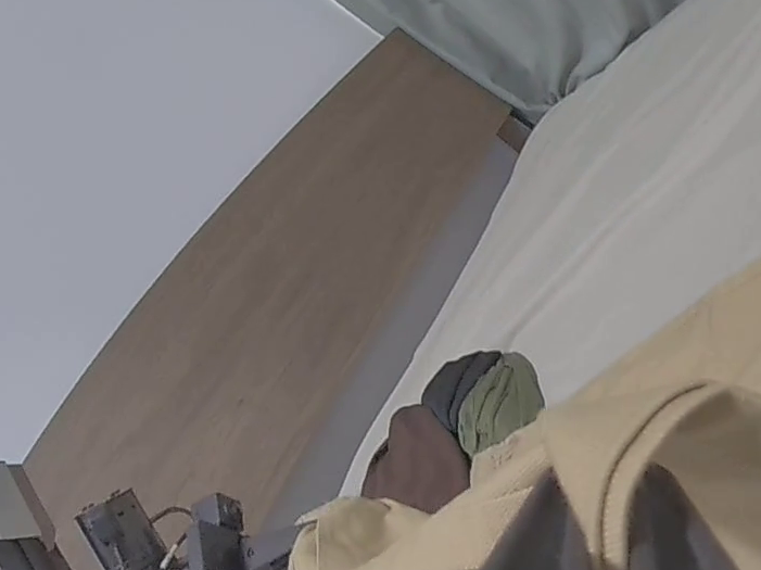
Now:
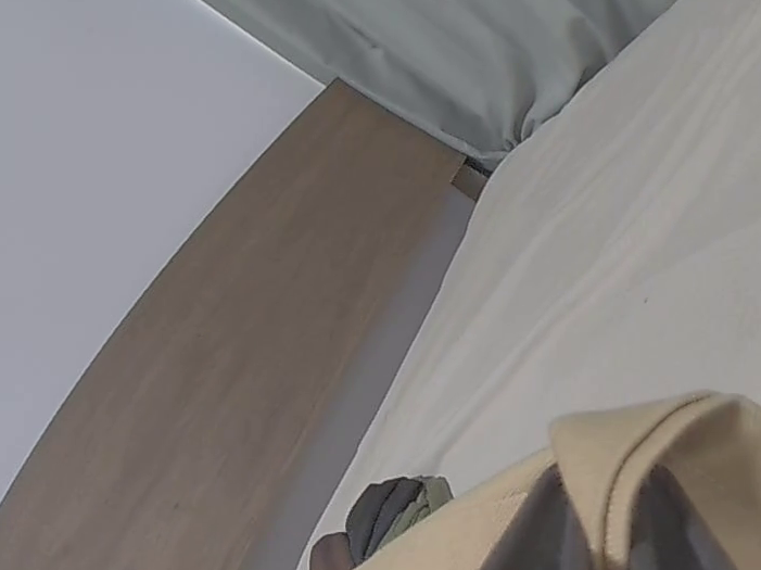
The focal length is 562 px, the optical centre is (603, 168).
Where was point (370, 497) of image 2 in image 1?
[448, 372]
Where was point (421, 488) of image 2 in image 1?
[499, 359]
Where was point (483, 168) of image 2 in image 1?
[527, 120]
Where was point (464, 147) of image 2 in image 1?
[511, 98]
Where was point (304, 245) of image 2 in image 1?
[365, 176]
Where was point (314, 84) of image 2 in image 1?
[373, 33]
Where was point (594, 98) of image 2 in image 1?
[640, 54]
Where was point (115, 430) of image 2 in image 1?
[185, 331]
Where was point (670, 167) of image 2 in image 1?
[722, 96]
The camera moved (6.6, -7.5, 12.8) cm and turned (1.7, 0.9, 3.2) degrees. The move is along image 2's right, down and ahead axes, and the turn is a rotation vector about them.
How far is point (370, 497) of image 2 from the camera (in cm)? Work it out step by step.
In image 1: (448, 372)
Lens distortion: too large to triangulate
Depth by eye ≈ 54.4 cm
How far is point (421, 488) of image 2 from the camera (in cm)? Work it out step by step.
In image 1: (499, 359)
Lens distortion: too large to triangulate
Depth by eye ≈ 51.7 cm
